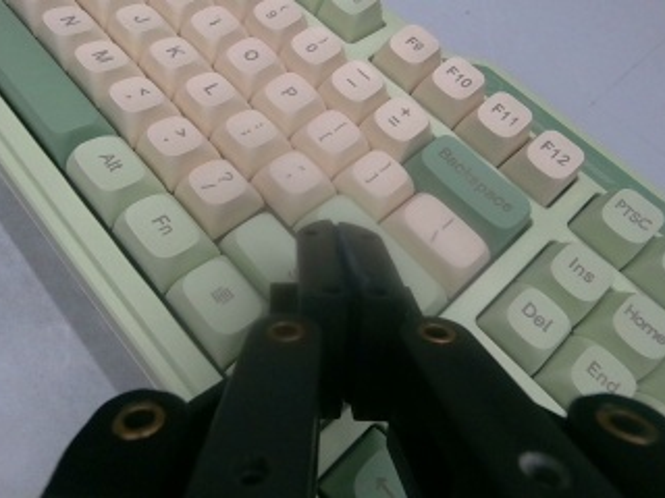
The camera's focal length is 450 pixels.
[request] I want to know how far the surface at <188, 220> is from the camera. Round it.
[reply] About 11 cm.
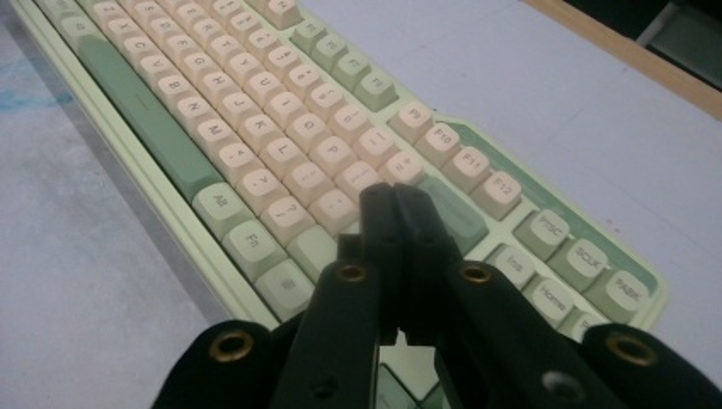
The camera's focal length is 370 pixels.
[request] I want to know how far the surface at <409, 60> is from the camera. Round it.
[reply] About 28 cm.
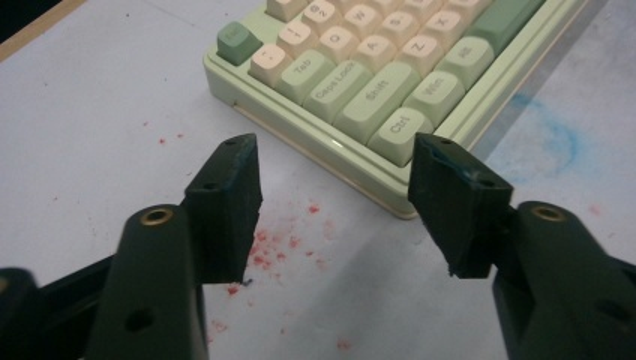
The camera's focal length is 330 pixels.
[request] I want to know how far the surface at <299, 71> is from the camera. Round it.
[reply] About 15 cm.
